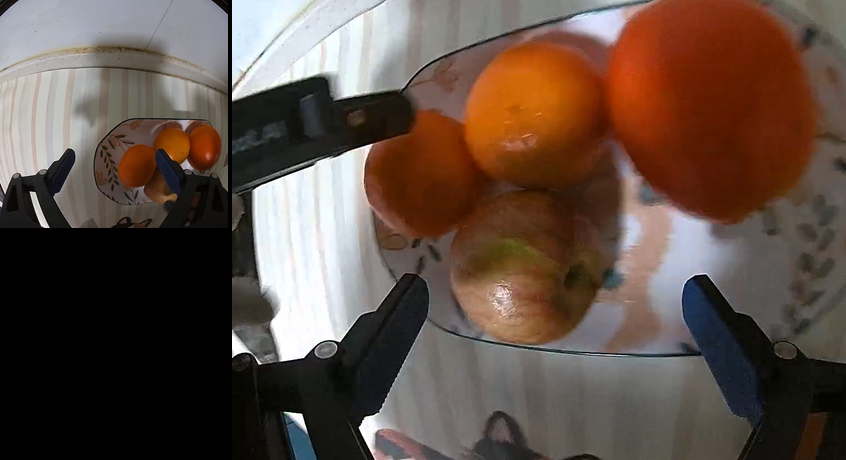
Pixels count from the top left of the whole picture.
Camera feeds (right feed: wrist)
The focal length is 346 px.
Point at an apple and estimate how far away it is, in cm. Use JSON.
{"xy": [525, 268], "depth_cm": 11.5}
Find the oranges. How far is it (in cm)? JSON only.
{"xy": [536, 112], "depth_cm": 12.4}
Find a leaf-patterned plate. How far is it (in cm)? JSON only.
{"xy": [829, 251], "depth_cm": 11.3}
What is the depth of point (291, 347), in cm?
32.6
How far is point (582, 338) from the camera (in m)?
0.150
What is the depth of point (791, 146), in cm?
8.1
